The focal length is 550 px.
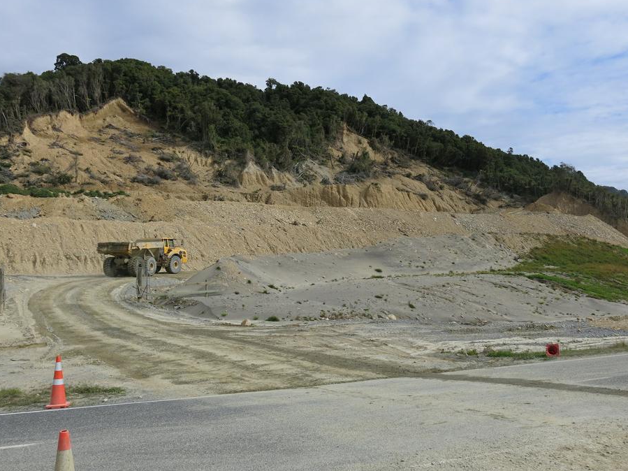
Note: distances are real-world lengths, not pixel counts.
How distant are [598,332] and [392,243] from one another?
2351 centimetres

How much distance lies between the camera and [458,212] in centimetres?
7465

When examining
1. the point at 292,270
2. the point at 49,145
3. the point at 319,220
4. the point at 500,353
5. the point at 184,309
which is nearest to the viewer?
the point at 500,353

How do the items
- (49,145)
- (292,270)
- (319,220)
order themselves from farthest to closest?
(49,145) → (319,220) → (292,270)

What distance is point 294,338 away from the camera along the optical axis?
17.0m

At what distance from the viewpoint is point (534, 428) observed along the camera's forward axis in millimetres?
7050

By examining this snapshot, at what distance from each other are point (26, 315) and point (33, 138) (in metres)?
49.5

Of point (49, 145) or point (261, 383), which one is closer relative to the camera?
point (261, 383)

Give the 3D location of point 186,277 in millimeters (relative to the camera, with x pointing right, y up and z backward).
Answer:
(-8232, -2740, -35531)

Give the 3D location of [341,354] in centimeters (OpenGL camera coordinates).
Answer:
(74, -315, -1444)

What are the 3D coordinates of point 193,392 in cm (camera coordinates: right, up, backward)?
(-215, -280, -980)

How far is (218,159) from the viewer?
2761 inches

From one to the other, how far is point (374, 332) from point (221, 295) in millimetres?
9074

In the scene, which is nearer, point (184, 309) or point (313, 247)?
point (184, 309)

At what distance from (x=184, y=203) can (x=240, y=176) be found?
16554mm

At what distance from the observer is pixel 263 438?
21.9 ft

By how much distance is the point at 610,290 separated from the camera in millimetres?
39970

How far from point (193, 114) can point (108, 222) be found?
124ft

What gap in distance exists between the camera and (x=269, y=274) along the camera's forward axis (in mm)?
31103

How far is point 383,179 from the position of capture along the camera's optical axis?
254 ft

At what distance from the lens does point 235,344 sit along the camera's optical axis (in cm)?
1565

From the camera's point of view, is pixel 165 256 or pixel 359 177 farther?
pixel 359 177

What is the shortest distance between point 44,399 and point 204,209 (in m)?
40.9
